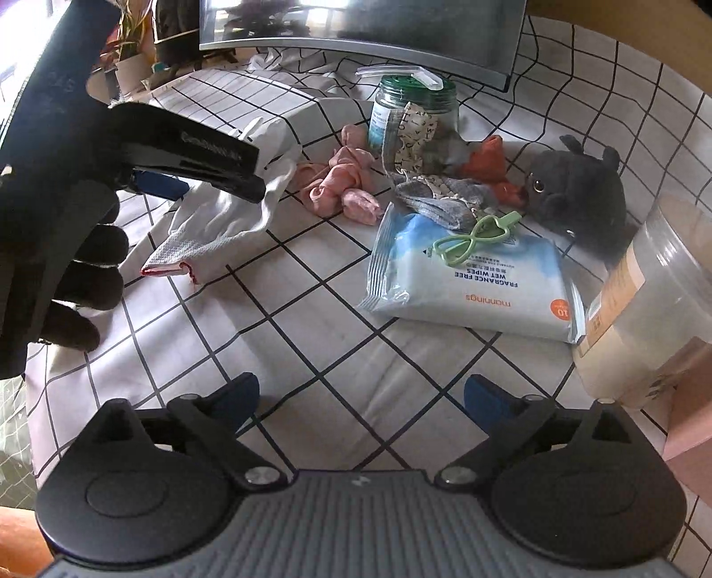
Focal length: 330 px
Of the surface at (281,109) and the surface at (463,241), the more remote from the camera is the surface at (281,109).
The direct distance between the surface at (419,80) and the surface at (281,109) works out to 14.0 cm.
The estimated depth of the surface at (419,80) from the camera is 22.7 cm.
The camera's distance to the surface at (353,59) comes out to 40.3 cm.
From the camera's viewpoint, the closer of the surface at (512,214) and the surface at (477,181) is the surface at (512,214).
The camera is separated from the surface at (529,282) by 17.8 cm.
